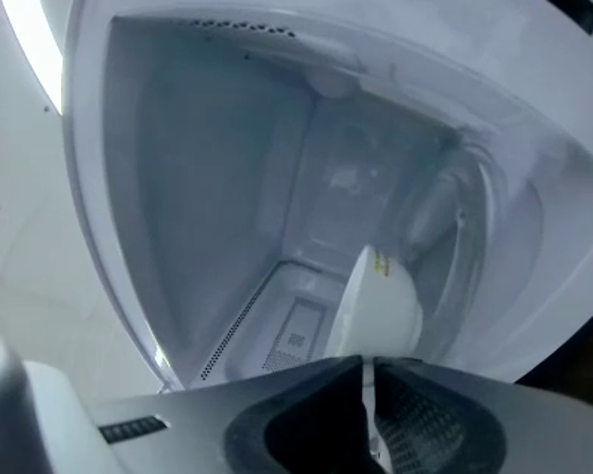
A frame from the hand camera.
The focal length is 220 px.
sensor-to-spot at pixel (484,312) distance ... 7.3 centimeters
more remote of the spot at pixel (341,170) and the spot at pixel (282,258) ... the spot at pixel (282,258)
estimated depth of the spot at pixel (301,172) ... 31.7 centimeters
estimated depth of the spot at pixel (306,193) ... 33.6 centimeters
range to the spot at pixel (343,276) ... 38.1 centimeters
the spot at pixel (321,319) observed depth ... 33.6 centimeters
